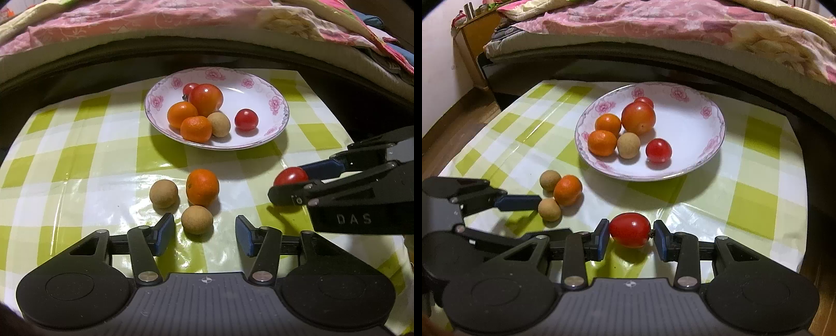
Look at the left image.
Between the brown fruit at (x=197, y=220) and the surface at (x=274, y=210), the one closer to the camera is the brown fruit at (x=197, y=220).
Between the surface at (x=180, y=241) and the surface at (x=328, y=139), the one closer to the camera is the surface at (x=180, y=241).
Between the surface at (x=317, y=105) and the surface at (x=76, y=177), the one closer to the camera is the surface at (x=76, y=177).
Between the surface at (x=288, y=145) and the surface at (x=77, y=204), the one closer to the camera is the surface at (x=77, y=204).
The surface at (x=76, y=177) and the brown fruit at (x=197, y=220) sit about fifteen centimetres from each other.
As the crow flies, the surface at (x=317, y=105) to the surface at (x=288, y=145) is fifteen centimetres.
